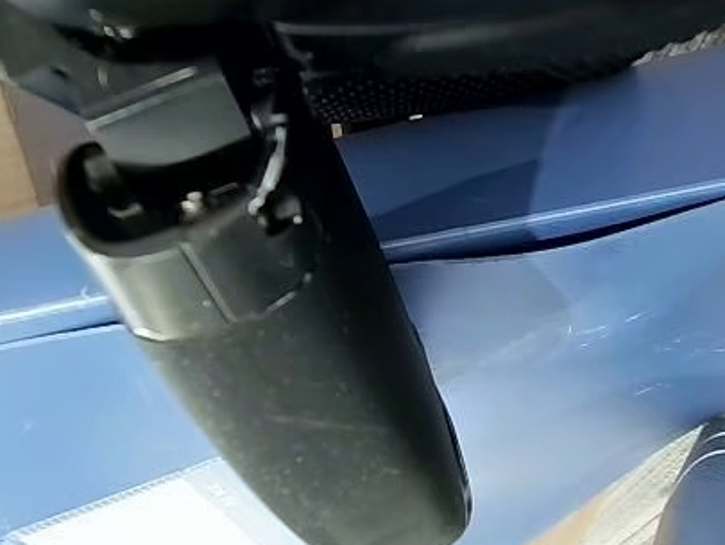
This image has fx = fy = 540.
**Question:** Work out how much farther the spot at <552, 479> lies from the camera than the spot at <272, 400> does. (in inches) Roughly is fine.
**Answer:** ~4 in.

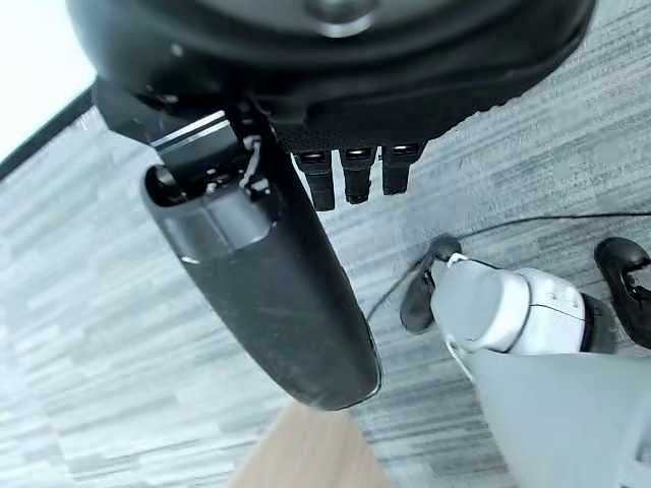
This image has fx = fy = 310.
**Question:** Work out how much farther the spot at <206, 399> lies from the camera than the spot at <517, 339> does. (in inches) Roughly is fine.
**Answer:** ~20 in.

